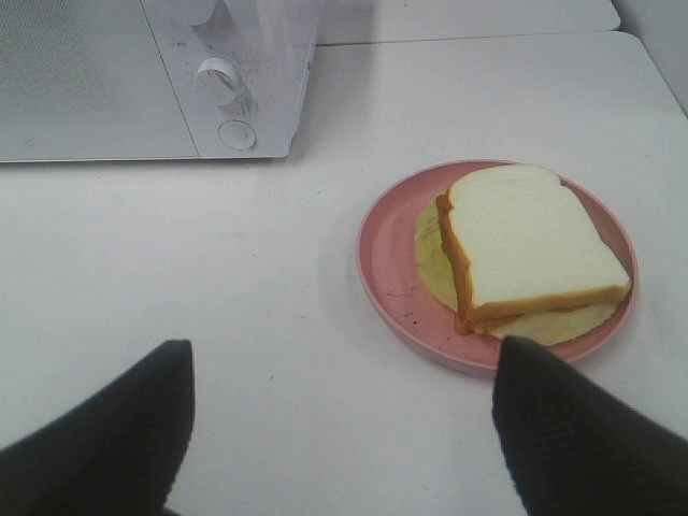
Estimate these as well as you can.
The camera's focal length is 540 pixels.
The approach-axis offset between the TCP and the pink plate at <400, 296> is 11.1 inches.
The straight-line distance between the gripper tips and the round button at <238, 134> is 17.0 inches.
The horizontal offset in the image from the tool tip to the pink plate is 2.0 inches right.
